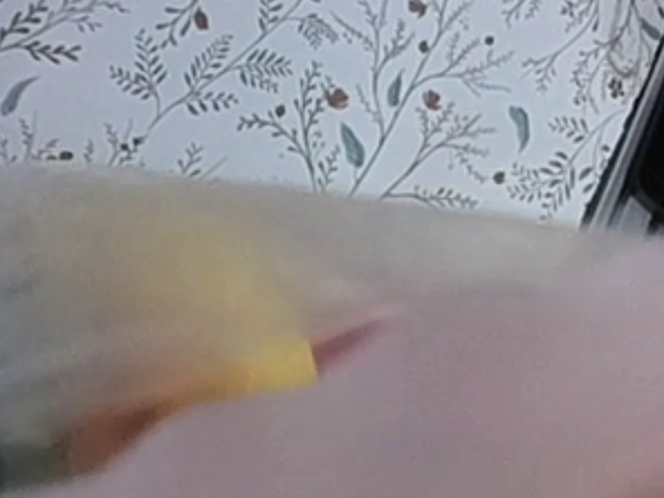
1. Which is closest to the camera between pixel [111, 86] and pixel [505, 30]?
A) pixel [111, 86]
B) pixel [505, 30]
A)
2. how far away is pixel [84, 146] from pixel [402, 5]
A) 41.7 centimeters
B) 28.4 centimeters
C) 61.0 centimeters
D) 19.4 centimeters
D)
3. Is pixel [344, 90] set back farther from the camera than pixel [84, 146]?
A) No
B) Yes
B)
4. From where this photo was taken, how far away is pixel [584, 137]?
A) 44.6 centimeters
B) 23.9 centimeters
A)
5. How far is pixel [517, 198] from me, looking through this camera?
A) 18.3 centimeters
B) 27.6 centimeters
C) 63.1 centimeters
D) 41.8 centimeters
D)
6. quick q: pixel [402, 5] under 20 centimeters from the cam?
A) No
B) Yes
A)
